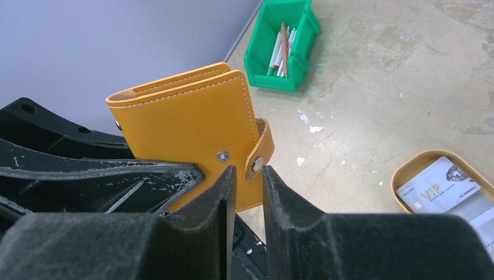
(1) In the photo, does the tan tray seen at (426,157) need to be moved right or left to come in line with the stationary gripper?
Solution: left
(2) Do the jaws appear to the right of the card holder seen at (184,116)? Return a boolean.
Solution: true
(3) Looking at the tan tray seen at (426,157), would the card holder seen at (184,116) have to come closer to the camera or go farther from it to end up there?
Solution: farther
